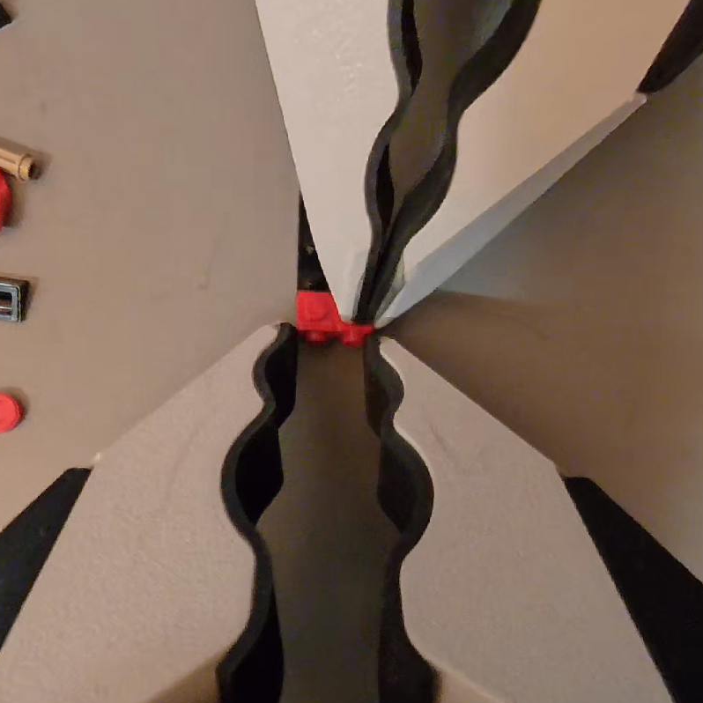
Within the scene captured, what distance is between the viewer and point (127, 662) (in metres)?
0.068

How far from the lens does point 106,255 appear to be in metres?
0.154

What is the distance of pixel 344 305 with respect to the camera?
5.58 inches

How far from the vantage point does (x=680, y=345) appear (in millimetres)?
167

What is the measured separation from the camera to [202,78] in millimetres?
166

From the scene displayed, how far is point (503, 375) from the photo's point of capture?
0.160 metres

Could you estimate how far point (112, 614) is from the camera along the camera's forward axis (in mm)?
73

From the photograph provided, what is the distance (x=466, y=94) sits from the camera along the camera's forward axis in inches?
4.43
